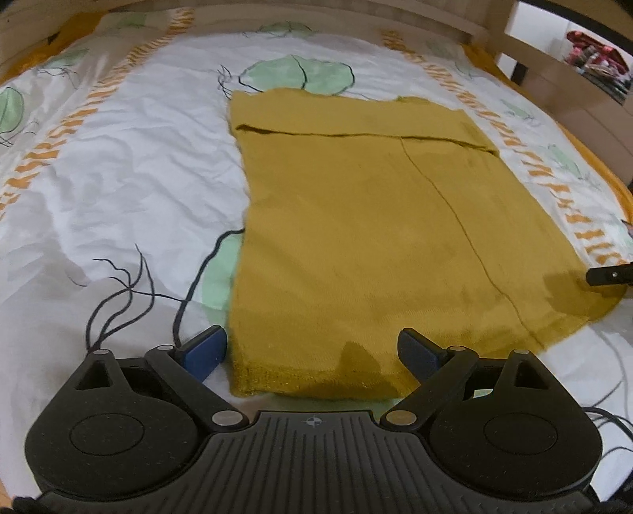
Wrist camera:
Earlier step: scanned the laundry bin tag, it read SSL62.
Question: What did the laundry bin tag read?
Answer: SSL62

Question: In this picture, how far from the camera is the point at (315, 329)? Use centimeters. A rough figure will do.
Answer: approx. 18 centimeters

Question: What's the depth of the point at (163, 125) in this frame? Use centimeters. A rough figure will do.
Answer: approx. 32 centimeters

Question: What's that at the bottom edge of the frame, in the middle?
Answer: It's a black two-fingered gripper.

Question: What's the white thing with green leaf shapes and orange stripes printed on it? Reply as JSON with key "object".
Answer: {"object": "bed sheet"}

Question: I want to know how far the mustard-yellow knitted garment at (376, 245) is from the camera. Use centimeters. A rough figure will do.
Answer: approx. 23 centimeters

Question: Can you tell how far the point at (248, 278) is from the camera? Use centimeters. A rough figure will do.
Answer: approx. 19 centimeters

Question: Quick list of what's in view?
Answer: Gripper, mustard cloth, patterned bedding, bed frame, cables

